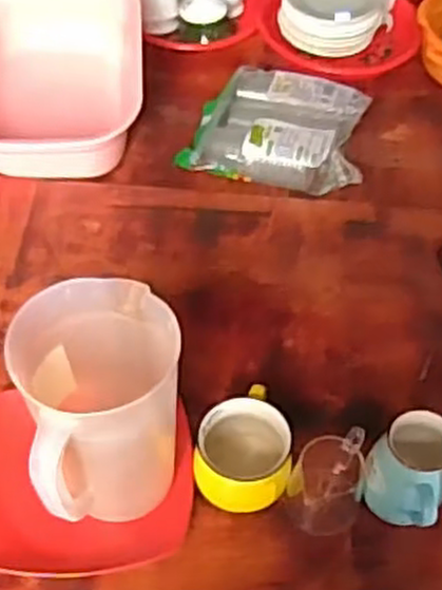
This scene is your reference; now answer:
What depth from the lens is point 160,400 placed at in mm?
663

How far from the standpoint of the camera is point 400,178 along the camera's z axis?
1.090 metres

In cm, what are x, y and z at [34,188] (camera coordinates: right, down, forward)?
(-23.5, -13.3, 107.6)

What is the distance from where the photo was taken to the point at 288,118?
112.0 centimetres

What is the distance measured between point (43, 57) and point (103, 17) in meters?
0.096

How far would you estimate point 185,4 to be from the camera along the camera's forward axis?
4.165ft

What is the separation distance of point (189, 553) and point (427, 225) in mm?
524

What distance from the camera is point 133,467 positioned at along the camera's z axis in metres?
0.707

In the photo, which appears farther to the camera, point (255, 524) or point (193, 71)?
point (193, 71)

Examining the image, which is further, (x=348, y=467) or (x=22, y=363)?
(x=348, y=467)

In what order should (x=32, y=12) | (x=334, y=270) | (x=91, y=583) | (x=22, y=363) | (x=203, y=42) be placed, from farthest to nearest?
(x=203, y=42), (x=32, y=12), (x=334, y=270), (x=91, y=583), (x=22, y=363)

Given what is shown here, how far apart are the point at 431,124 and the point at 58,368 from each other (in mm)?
722

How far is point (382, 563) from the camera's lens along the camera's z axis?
74.9 cm

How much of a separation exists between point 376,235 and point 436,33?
1.217 ft

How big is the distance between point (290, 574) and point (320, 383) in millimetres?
219

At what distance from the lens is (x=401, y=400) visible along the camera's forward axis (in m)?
0.874

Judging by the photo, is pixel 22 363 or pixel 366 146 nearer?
pixel 22 363

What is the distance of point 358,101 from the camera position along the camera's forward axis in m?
1.105

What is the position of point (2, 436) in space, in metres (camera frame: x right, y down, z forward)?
(-0.221, 0.145, 0.837)

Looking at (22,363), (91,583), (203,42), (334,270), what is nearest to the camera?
(22,363)

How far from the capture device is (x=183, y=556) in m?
0.762

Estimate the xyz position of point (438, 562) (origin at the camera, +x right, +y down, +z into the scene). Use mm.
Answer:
(209, 257, 747)

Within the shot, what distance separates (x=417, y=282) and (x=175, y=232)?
30.4 centimetres
